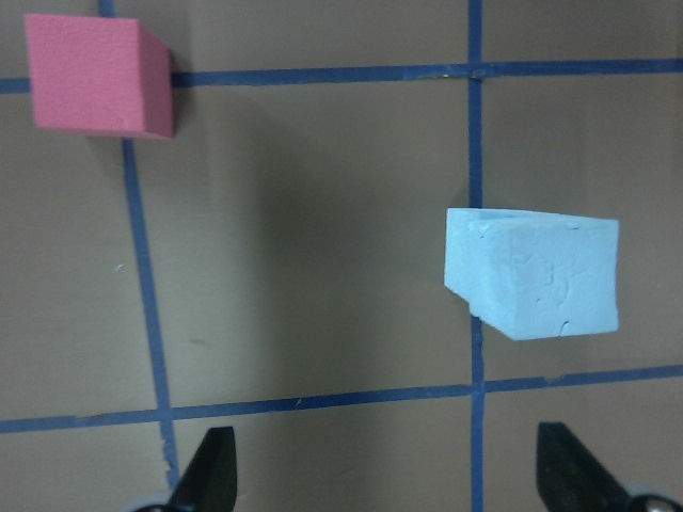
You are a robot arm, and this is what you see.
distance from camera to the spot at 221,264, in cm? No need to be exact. about 39 cm
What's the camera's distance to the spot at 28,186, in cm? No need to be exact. about 36 cm
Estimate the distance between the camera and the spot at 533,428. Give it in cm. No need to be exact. about 43 cm
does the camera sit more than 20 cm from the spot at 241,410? yes
